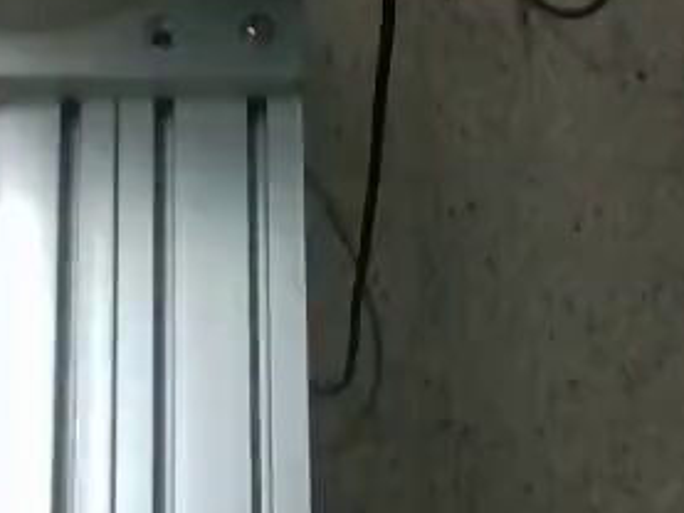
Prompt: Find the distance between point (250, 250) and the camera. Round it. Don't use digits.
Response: forty-eight centimetres

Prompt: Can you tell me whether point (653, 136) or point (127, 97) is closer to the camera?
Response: point (127, 97)

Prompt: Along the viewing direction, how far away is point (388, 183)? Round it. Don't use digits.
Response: one hundred thirty-two centimetres

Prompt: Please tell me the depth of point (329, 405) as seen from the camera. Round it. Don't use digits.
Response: one hundred twenty-six centimetres

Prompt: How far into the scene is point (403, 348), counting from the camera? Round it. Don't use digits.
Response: one hundred twenty-eight centimetres

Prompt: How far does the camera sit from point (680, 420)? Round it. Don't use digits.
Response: one hundred twenty-eight centimetres

